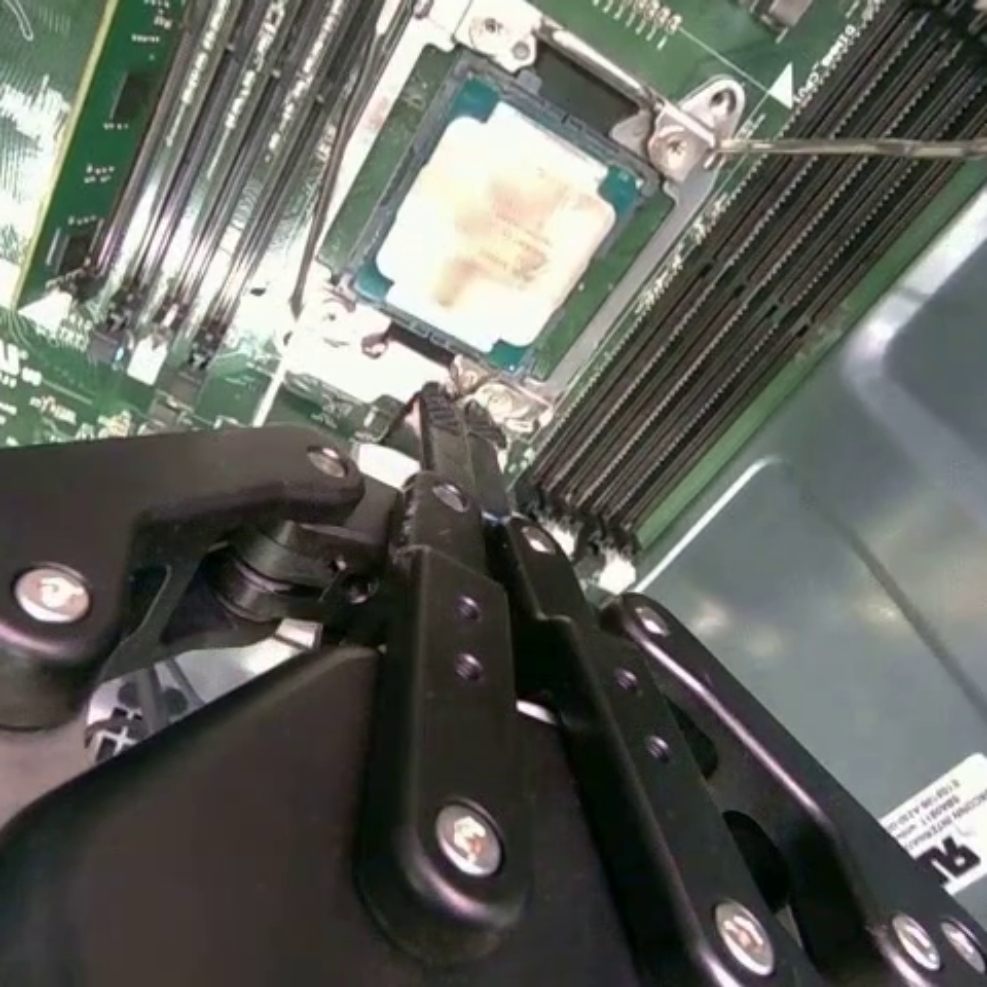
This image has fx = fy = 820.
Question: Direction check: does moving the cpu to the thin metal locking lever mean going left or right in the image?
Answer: right

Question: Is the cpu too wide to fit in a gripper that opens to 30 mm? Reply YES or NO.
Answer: YES

